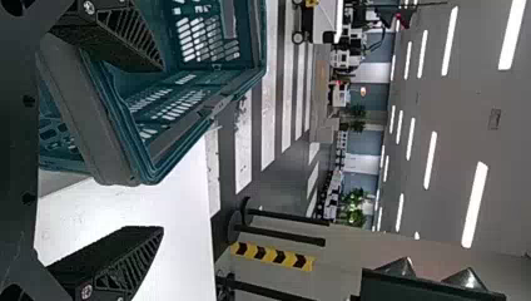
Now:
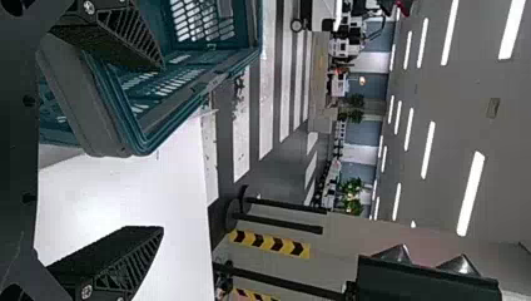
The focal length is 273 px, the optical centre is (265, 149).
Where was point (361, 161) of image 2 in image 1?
[363, 171]
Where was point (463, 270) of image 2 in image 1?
[470, 284]
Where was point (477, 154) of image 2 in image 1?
[480, 165]
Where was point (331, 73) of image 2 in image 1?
[332, 84]
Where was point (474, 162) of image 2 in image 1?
[477, 172]
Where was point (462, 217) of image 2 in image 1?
[467, 228]
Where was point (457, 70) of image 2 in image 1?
[458, 81]
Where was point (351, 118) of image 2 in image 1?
[352, 128]
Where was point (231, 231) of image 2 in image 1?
[232, 243]
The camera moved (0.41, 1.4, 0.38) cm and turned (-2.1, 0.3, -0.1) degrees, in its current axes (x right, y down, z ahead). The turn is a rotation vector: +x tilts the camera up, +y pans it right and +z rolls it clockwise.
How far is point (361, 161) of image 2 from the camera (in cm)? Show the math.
In image 1: (363, 171)
Lens distortion: small
Without the rotation = (363, 171) rotated by (2.1, -0.3, 0.1) degrees = (361, 161)
Disparity in x = 361 - 361 = 0 px, too small to triangulate
Estimated depth: about 1388.7 cm
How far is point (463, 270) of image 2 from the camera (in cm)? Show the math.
In image 1: (470, 284)
Lens distortion: small
Without the rotation = (470, 284) rotated by (2.1, -0.3, 0.1) degrees = (464, 272)
Disparity in y = 272 - 270 = 2 px, too small to triangulate
Estimated depth: about 157.9 cm
